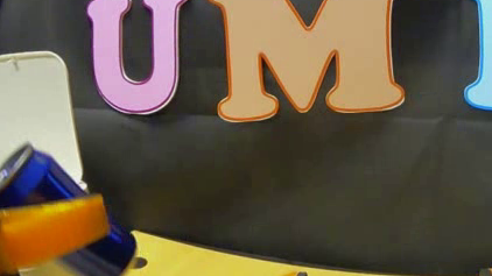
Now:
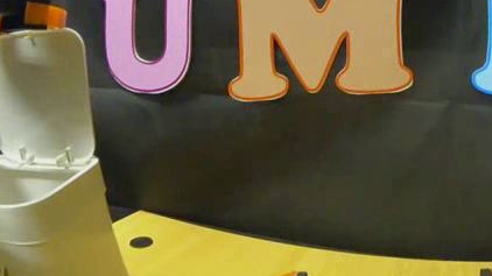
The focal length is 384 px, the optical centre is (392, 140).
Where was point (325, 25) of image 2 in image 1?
[314, 42]
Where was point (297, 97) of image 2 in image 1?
[288, 116]
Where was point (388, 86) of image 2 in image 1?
[380, 104]
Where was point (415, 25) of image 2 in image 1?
[405, 40]
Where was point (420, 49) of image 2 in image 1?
[411, 65]
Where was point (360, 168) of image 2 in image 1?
[354, 186]
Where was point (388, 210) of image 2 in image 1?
[384, 228]
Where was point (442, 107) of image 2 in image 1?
[435, 123]
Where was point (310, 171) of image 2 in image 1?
[303, 191]
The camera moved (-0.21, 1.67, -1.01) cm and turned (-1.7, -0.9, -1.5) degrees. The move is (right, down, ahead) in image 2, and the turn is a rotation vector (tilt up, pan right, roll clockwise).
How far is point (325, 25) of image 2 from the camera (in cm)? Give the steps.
Match in image 1: (314, 42)
Lens distortion: too large to triangulate
Depth ≈ 67.6 cm
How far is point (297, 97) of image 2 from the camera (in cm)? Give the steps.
Match in image 1: (288, 116)
Lens distortion: too large to triangulate
Depth ≈ 71.6 cm
